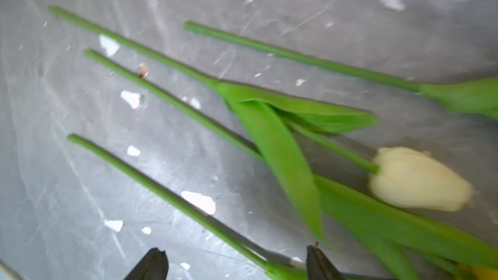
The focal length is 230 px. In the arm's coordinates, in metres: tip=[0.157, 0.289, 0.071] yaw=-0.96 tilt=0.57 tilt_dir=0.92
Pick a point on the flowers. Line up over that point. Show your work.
Flowers: at (267, 136)
Where the gripper would land: (249, 216)
Offset right in the picture: about 0.014 m
Offset up in the picture: about 0.050 m
Picture right, in the arm's axes = (cos(yaw), sin(yaw)) = (cos(-0.96), sin(-0.96)) = (0.574, -0.819)
Picture up, in the arm's axes = (-sin(yaw), cos(yaw)) = (0.819, 0.574)
Move = offset right * picture right + offset up * picture up = 0.014 * (0.574, -0.819) + 0.050 * (0.819, 0.574) = (0.049, 0.017) m
New position = tip + move = (0.157, 0.289) + (0.049, 0.017) = (0.206, 0.306) m
Distance to move = sqrt(0.049^2 + 0.017^2) = 0.052 m
Lined up before the move (within 0.02 m)? 0.052 >= 0.02, so no
